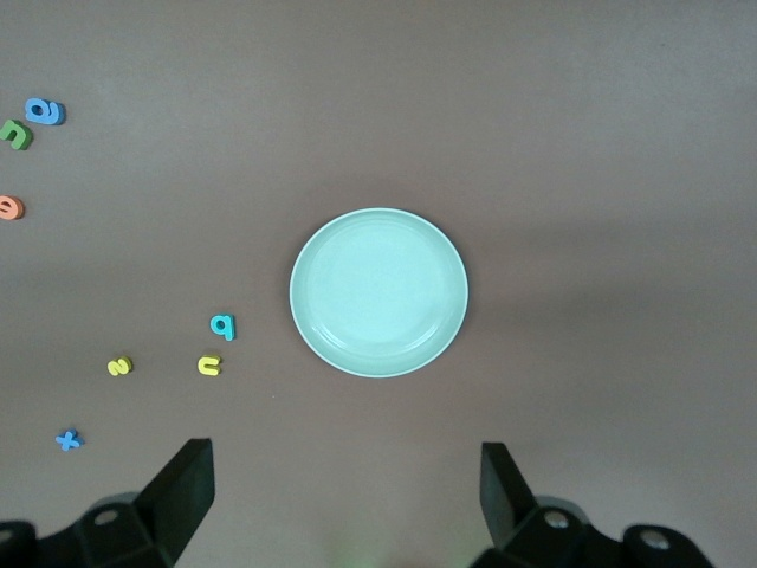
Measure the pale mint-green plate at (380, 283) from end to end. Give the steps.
True size ~ 19.7 cm
Opposite edges: (290, 292), (467, 292)
Apparent size = 467 - 290 = 177 px
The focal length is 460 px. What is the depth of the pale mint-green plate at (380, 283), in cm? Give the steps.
Distance = focal length * true size / apparent size = 460 * 19.7 / 177 = 51.2 cm
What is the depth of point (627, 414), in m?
0.579
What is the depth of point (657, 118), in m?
0.481
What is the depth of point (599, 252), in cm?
52.1
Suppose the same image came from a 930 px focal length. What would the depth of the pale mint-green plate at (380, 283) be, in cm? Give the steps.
Distance = focal length * true size / apparent size = 930 * 19.7 / 177 = 103.5 cm
